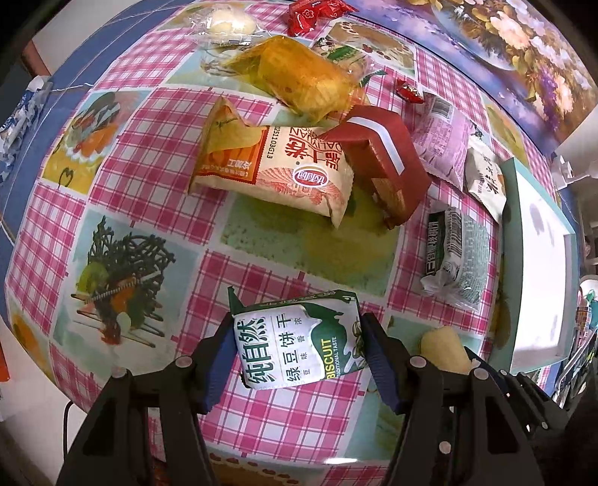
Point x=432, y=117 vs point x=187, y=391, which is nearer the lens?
point x=187, y=391
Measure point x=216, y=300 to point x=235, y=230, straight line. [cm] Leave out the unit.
4.4
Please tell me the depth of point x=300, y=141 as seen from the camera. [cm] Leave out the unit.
11.3
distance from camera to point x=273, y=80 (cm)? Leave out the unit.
13.9
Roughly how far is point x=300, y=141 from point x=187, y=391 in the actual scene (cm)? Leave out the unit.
12.2
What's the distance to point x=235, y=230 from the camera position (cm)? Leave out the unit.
13.8
